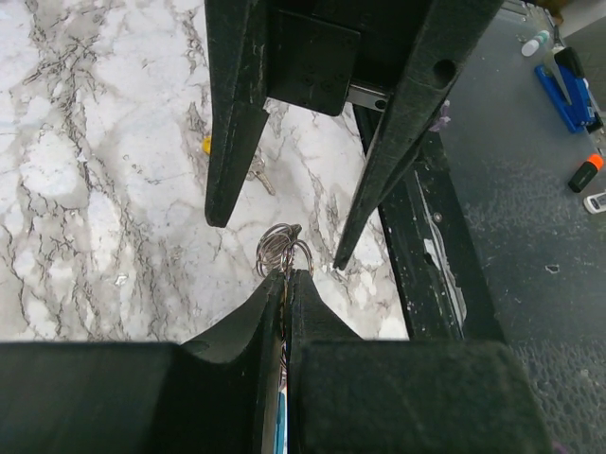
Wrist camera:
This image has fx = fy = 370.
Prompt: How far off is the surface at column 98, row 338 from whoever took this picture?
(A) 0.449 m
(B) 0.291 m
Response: B

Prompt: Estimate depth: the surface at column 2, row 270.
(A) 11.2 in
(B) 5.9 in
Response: A

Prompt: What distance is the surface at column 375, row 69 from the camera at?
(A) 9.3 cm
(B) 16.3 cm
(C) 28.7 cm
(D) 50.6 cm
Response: B

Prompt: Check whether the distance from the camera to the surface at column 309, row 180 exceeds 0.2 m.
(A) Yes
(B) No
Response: A

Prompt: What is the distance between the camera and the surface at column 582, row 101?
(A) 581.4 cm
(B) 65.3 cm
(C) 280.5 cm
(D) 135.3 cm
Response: B

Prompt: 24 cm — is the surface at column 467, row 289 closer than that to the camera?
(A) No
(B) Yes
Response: A

